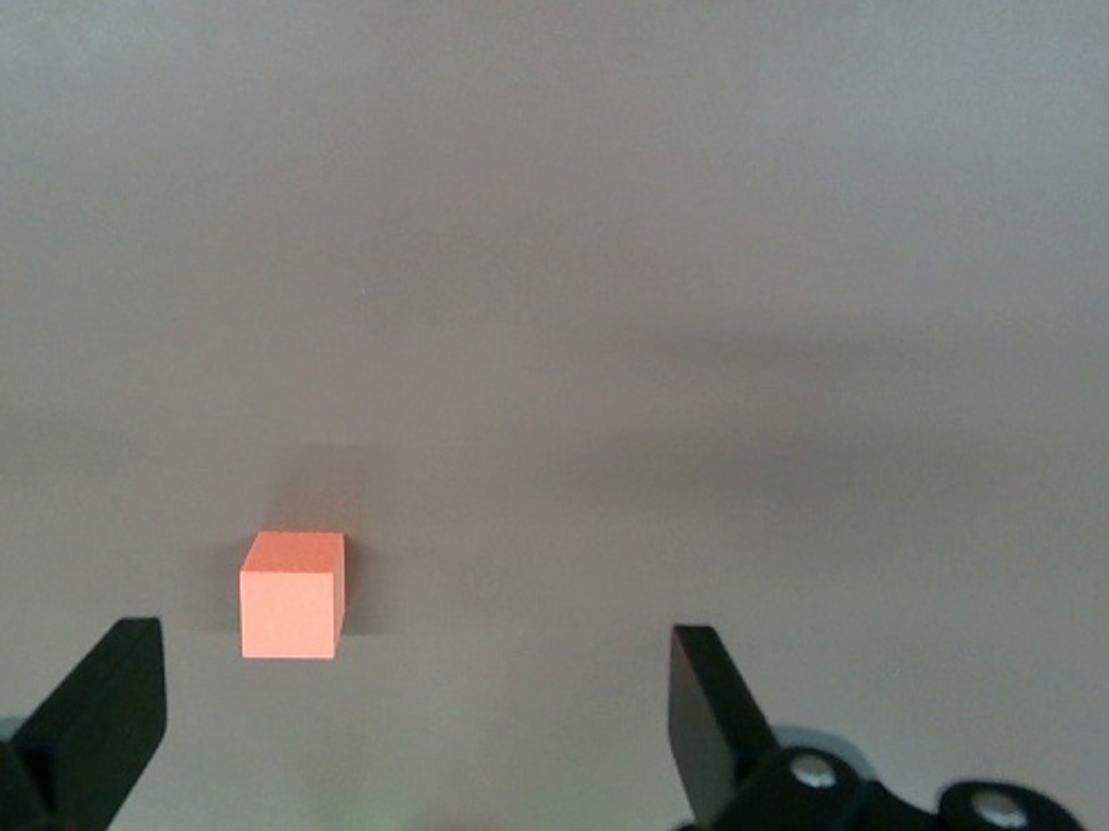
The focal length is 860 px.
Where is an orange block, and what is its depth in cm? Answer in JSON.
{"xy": [294, 569], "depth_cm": 56.2}
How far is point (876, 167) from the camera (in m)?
0.56
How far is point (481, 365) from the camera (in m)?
0.58
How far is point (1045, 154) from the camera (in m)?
0.56
